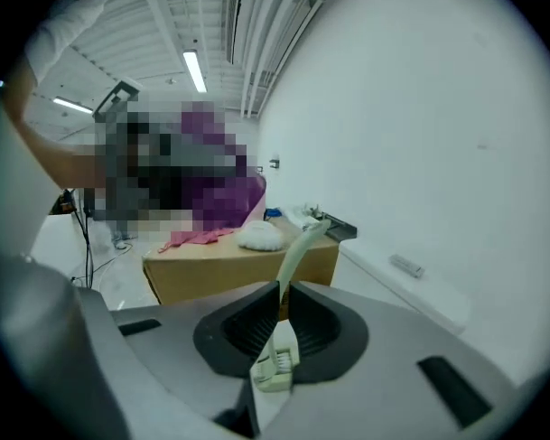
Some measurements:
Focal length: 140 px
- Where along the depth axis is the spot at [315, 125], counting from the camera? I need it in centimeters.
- The camera is 83.5 cm from the spot at [315, 125].
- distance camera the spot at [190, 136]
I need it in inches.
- Estimated at 4.1 in.
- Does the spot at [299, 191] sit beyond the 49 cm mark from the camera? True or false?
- true
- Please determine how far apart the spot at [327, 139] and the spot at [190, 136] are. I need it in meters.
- 0.861 m
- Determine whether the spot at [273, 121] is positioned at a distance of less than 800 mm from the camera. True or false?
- false
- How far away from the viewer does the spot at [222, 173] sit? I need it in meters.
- Around 0.130 m.
